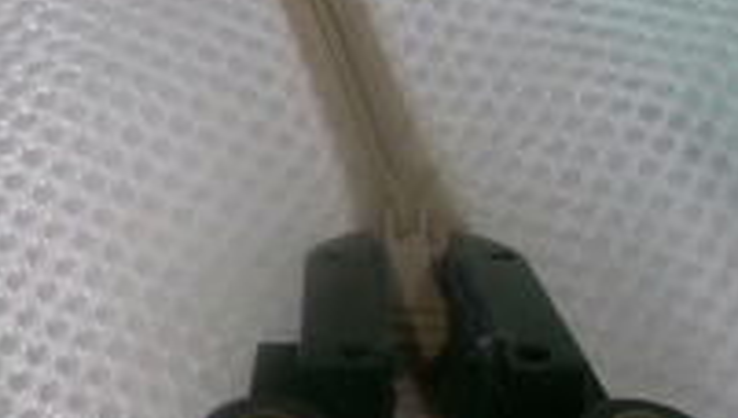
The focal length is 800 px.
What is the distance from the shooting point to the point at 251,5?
0.125 metres

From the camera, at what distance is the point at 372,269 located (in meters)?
0.095

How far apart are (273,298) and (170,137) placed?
0.028 metres

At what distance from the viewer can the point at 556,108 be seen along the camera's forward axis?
13.6 centimetres

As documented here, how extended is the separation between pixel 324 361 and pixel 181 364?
0.102 feet

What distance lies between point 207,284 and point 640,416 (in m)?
0.056

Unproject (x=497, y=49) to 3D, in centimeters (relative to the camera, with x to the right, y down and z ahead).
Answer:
(2.2, -2.7, 13.8)

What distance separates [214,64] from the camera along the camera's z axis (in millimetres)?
127

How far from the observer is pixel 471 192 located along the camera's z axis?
0.117 metres

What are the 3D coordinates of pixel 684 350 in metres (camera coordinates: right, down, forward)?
(0.048, 0.022, 0.123)

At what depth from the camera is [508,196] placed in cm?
12.2

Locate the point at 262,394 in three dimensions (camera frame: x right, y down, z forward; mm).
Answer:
(-10, 18, 77)

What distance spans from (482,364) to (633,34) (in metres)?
0.081

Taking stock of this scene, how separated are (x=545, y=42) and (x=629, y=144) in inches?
0.88

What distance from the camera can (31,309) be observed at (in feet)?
0.391

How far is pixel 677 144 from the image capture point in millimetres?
134

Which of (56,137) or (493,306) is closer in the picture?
(493,306)

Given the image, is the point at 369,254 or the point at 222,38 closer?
the point at 369,254

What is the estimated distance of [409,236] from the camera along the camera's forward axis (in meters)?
0.107

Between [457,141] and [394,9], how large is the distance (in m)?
0.025

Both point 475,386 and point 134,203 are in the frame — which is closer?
point 475,386

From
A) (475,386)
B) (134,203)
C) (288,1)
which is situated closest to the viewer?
(475,386)

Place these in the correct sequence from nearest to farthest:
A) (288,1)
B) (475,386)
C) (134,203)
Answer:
(475,386) < (134,203) < (288,1)
